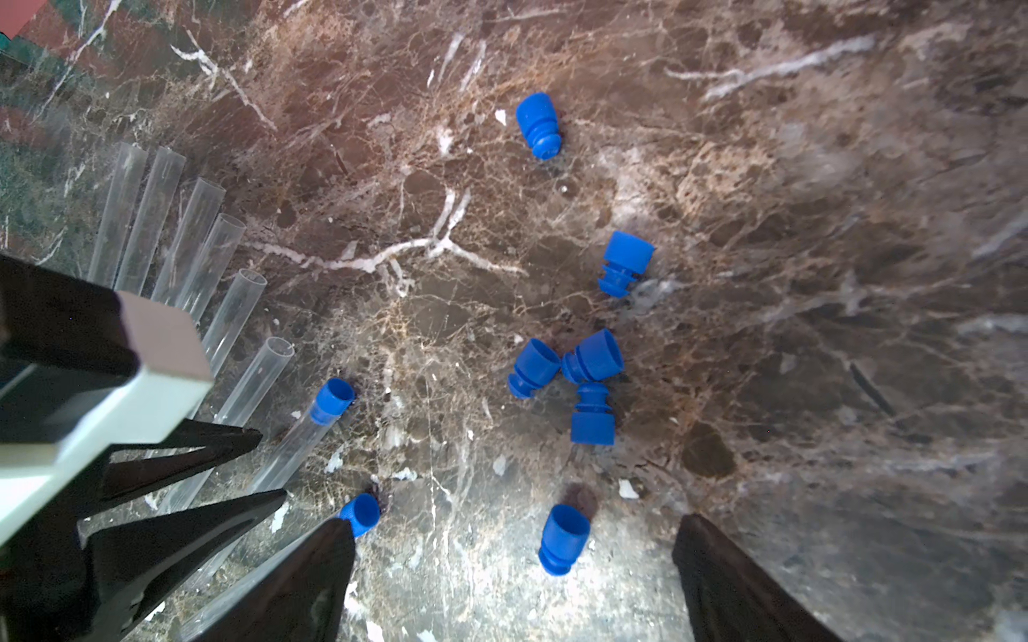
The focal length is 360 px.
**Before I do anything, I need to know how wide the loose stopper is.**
1.5 cm.

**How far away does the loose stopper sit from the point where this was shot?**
12.5 cm.

